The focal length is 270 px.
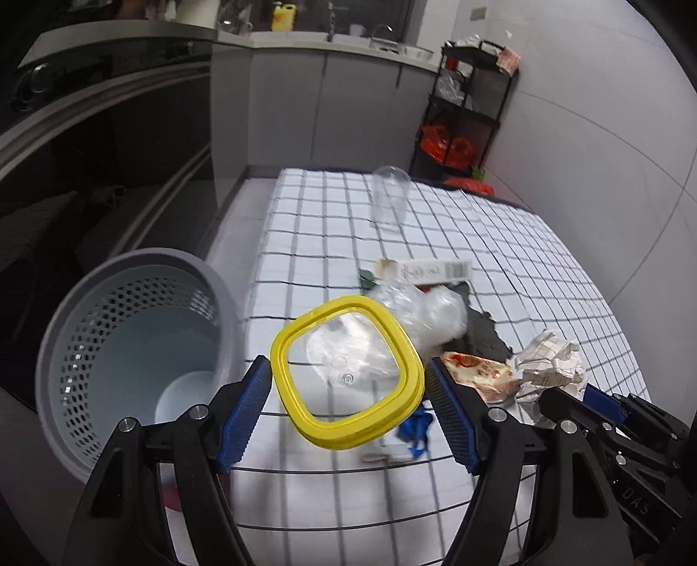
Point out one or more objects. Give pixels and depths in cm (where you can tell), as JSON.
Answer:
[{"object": "yellow lid", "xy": [346, 370]}, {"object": "checked tablecloth", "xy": [500, 243], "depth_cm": 43.8}]

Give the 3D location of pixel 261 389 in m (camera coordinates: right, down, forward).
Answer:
(-0.036, 0.040, 0.101)

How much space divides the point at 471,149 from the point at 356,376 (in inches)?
43.78

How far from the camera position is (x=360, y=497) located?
156mm

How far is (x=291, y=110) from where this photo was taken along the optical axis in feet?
3.508

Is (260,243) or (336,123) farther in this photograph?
(336,123)

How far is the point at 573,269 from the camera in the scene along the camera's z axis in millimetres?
450

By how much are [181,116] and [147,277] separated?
511 mm

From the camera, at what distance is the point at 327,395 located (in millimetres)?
211

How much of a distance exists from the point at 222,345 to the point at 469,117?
1.116 m

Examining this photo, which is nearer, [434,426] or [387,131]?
[434,426]

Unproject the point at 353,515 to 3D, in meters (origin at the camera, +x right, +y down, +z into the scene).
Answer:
(0.004, 0.164, 0.145)

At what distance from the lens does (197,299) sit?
0.281 m

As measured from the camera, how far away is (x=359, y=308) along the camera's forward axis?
0.417 ft

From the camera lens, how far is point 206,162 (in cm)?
72.1

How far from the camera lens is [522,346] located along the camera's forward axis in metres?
0.277

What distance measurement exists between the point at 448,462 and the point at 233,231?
1067 mm
